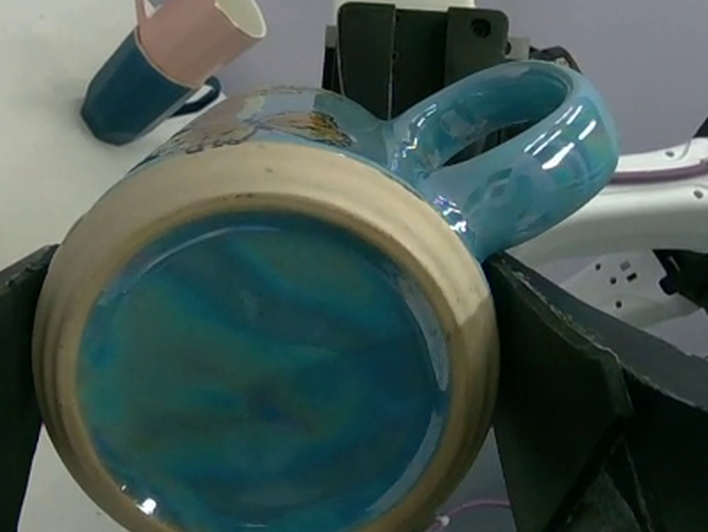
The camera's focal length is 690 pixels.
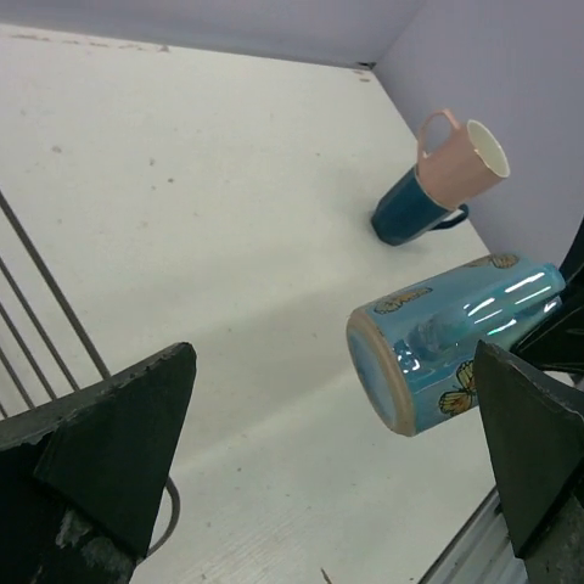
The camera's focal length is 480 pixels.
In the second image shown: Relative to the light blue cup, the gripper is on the left.
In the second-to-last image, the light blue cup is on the left.
